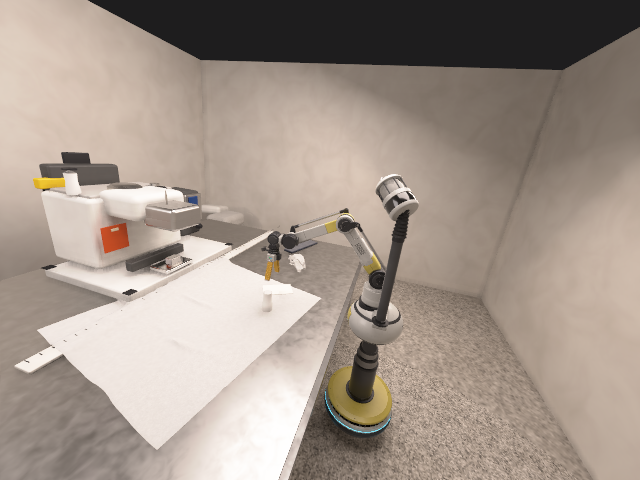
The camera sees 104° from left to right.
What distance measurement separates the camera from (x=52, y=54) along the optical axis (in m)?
2.369

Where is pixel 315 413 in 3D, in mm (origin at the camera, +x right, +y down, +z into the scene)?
(-33, 1272, 1840)

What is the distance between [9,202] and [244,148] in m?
2.753

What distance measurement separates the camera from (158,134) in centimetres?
355.4

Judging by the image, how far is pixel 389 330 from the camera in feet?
4.618

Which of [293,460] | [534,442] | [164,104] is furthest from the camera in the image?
[164,104]

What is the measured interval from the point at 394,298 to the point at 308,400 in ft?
8.819

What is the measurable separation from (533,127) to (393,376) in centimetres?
336.2

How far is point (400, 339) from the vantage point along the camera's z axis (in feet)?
8.923

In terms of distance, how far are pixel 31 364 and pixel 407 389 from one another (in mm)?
2356

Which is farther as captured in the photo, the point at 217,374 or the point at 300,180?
the point at 300,180

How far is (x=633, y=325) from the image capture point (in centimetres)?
157.0

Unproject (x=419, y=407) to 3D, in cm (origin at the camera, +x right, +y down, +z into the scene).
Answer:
(78.4, 132.1, 197.8)

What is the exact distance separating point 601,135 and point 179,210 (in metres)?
3.429

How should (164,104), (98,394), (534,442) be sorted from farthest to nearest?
(164,104), (534,442), (98,394)

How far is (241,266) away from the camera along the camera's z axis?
2.226 metres

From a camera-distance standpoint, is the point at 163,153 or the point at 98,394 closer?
the point at 98,394

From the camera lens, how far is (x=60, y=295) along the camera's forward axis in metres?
1.574

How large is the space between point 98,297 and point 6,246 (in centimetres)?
168.3

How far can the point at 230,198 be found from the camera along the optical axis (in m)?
4.561

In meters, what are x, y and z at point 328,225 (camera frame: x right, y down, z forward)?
(0.049, -0.084, 1.450)

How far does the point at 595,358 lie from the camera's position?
5.831 feet
